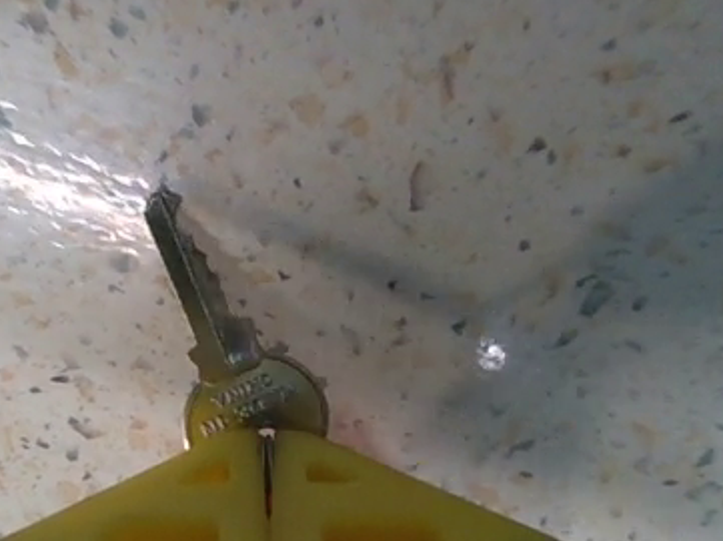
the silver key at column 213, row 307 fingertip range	2.2 cm
